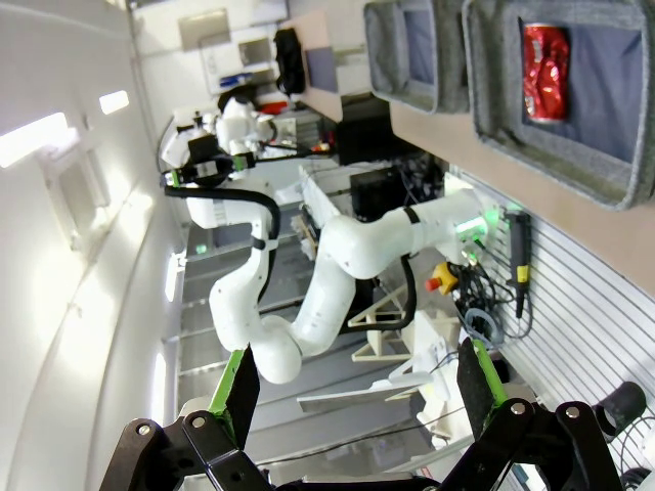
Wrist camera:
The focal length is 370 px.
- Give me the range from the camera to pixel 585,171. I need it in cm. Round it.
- 38 centimeters or so.
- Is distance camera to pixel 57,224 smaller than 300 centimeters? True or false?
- True.
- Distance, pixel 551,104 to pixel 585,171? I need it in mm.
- Just about 94 millimeters.
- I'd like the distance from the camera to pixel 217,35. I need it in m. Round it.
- Roughly 4.89 meters from the viewpoint.
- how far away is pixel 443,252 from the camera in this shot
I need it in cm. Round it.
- 94 centimeters from the camera.
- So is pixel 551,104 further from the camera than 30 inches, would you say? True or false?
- False.
